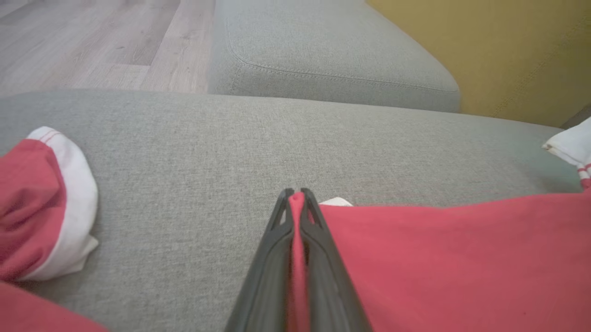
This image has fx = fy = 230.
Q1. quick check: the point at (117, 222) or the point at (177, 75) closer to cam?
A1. the point at (117, 222)

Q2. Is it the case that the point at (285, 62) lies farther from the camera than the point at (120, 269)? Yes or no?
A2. yes

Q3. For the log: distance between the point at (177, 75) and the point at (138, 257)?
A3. 96.9 centimeters

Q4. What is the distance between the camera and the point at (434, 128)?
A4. 26.9 centimeters

